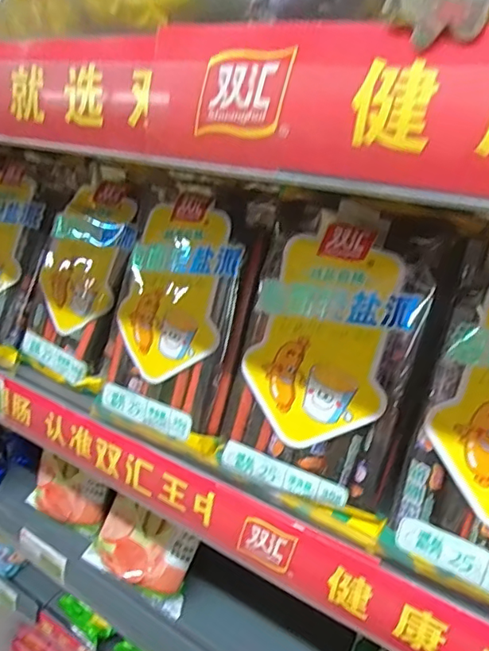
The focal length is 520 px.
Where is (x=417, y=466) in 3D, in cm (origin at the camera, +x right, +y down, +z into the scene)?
(9.2, 7.6, 27.5)

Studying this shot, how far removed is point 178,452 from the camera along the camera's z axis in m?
0.350

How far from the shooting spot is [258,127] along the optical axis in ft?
0.631

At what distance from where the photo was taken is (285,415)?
12.38 inches

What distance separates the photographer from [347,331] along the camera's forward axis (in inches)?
11.64

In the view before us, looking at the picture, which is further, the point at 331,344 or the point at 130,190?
the point at 130,190

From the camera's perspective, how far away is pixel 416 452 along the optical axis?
27.7cm

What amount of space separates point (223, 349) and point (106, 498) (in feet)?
1.010

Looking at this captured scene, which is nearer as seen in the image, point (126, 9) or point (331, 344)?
point (126, 9)

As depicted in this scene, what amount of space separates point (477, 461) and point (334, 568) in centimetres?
10.3

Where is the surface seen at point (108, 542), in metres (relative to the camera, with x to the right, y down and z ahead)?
(-0.144, 0.230, 0.535)

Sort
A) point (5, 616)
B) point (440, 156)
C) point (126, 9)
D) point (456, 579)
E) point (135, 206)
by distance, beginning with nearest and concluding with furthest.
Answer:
point (440, 156)
point (126, 9)
point (456, 579)
point (135, 206)
point (5, 616)

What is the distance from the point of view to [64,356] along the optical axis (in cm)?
42.2

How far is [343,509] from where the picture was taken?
30.1cm

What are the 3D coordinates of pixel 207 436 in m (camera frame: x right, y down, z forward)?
(-0.025, 0.076, 0.351)

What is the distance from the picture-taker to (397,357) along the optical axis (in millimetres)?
292

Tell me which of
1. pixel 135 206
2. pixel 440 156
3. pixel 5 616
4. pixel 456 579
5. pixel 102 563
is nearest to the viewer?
pixel 440 156

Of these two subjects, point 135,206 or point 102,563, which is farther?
point 102,563

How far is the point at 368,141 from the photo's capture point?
17.3 centimetres

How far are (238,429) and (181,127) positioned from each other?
0.623ft

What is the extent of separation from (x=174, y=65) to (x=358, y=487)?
23.7cm

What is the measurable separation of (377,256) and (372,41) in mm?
135

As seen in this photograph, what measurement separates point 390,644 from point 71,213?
37.8 centimetres
